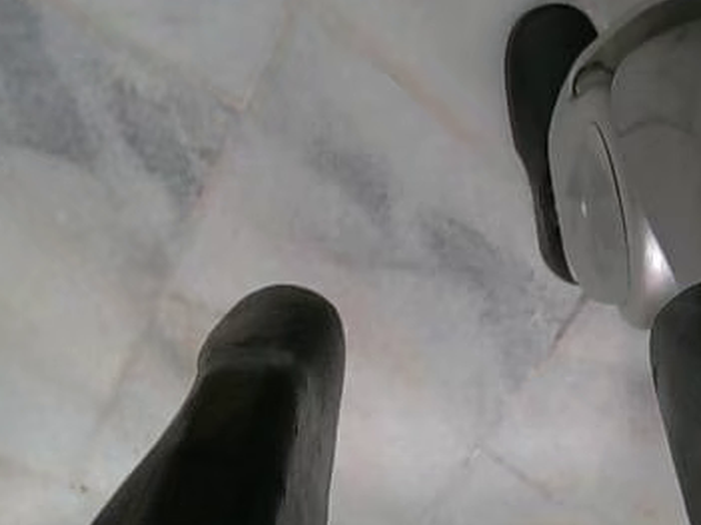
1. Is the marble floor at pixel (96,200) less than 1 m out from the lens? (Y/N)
Y
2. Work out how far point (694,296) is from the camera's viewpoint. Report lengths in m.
about 0.090 m
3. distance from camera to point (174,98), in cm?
about 59.7 cm
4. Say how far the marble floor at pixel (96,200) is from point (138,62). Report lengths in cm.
about 11.0 cm
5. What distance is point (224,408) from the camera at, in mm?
about 73 mm
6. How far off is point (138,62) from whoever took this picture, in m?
about 0.594 m
